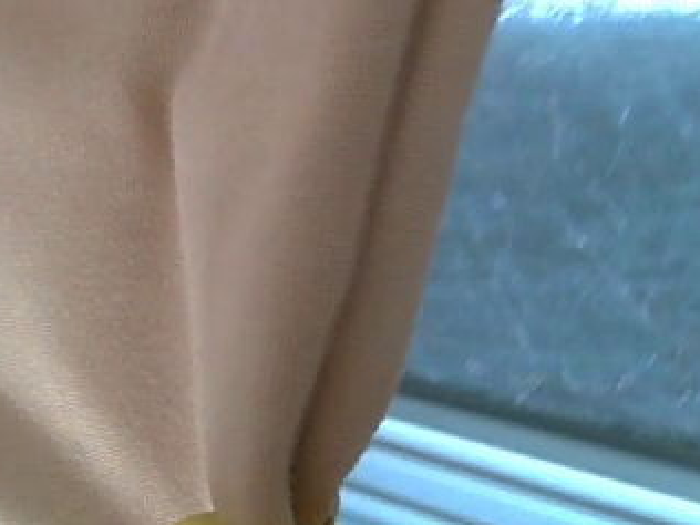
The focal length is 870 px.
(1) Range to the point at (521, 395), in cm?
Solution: Approximately 22.2 cm.
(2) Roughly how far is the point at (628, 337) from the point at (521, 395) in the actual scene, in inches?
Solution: Approximately 1.5 in.
